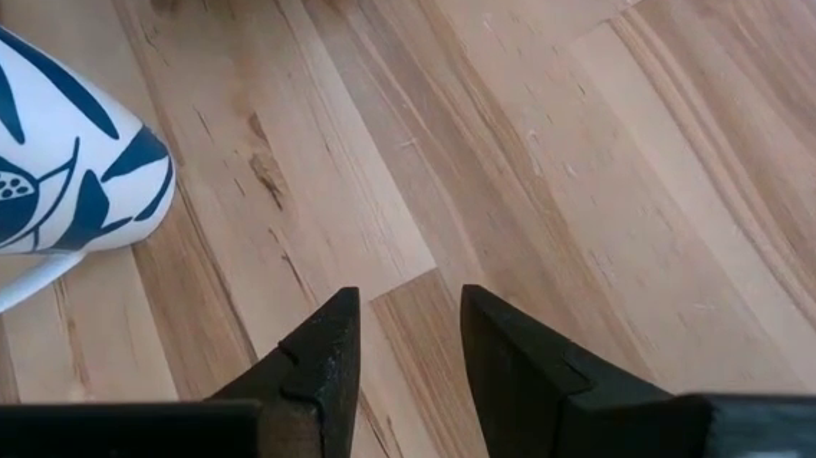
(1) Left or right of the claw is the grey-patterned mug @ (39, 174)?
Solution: left
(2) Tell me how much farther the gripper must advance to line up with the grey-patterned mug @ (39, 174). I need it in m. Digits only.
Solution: 0.05
